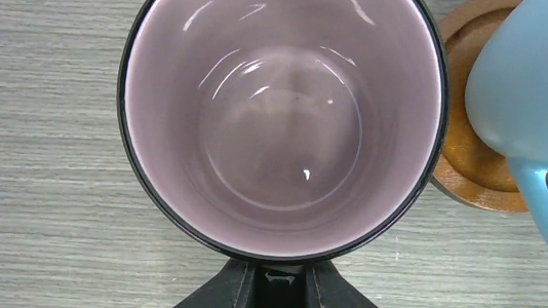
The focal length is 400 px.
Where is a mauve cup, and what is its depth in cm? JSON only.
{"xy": [281, 94], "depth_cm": 14.5}
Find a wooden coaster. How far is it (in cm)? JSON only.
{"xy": [471, 172], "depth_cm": 19.8}
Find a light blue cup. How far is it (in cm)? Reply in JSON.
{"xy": [540, 82], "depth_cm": 12.8}
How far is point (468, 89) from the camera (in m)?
0.188
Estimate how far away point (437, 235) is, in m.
0.209
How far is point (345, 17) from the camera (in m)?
0.122
